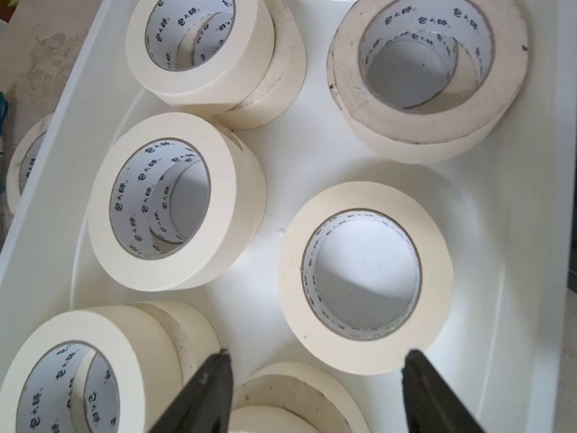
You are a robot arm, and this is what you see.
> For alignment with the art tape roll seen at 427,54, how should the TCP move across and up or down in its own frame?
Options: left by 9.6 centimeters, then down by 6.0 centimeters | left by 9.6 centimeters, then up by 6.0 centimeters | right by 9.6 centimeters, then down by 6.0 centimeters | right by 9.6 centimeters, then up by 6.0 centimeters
right by 9.6 centimeters, then up by 6.0 centimeters
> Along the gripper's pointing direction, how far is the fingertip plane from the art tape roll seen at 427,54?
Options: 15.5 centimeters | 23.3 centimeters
23.3 centimeters
